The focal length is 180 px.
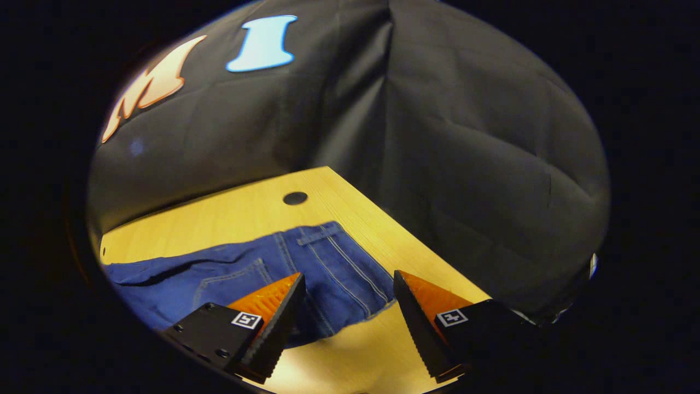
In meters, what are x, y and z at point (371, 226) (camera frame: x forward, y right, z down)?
(0.308, 0.037, 0.051)

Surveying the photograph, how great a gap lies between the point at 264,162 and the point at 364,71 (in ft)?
1.413

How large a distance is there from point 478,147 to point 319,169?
0.483 m

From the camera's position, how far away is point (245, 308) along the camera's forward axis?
0.073 meters

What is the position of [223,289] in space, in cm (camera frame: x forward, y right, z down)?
(15.3, -16.5, 13.0)

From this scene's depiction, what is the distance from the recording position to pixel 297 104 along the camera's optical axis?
0.354 m

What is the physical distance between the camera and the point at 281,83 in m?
0.287

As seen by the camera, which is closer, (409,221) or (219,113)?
(219,113)

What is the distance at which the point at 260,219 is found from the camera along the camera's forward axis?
0.301 meters

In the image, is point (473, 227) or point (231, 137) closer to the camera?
point (231, 137)

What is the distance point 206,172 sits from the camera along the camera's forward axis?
0.976ft

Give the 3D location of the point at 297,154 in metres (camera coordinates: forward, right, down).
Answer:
(0.447, -0.147, -0.147)

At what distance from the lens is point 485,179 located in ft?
1.297

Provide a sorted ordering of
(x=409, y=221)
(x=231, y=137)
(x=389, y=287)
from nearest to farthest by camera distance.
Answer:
1. (x=389, y=287)
2. (x=231, y=137)
3. (x=409, y=221)

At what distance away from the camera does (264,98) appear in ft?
0.941

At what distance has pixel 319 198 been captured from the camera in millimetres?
382

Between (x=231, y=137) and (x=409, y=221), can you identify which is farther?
(x=409, y=221)

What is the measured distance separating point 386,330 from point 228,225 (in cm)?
32.7

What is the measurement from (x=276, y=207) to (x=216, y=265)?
18.4cm

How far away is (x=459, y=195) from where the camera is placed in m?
0.477

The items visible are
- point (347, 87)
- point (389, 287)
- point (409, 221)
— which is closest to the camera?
point (389, 287)

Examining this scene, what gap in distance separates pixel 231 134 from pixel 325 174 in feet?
0.939

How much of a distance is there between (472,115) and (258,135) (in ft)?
1.861
